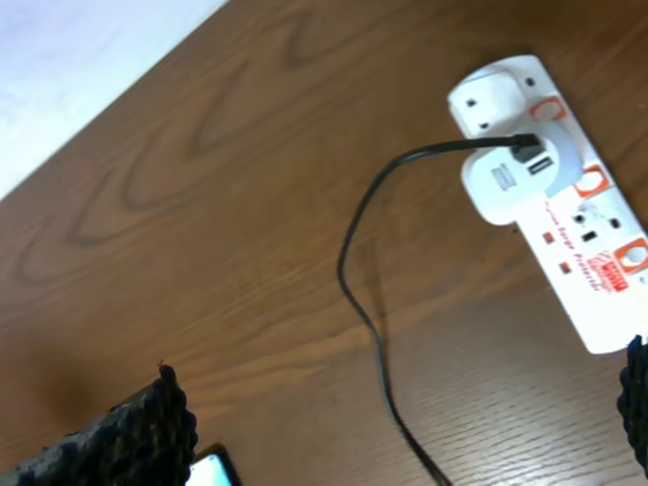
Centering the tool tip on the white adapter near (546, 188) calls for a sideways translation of 9.3 centimetres right.
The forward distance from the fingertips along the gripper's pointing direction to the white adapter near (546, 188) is 18.3 centimetres.
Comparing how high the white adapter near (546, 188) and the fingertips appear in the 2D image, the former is higher.
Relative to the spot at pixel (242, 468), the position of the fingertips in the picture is higher.
